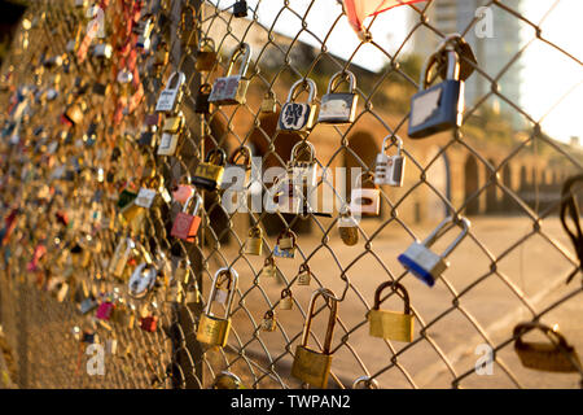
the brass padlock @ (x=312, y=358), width 3.2 cm
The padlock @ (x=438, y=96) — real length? 8.2 cm
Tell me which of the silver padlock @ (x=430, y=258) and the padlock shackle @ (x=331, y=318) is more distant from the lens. the padlock shackle
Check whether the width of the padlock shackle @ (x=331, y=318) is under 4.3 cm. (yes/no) yes
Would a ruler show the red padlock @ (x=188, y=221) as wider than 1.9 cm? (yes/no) yes
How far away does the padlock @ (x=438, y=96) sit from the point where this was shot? 50.9 cm
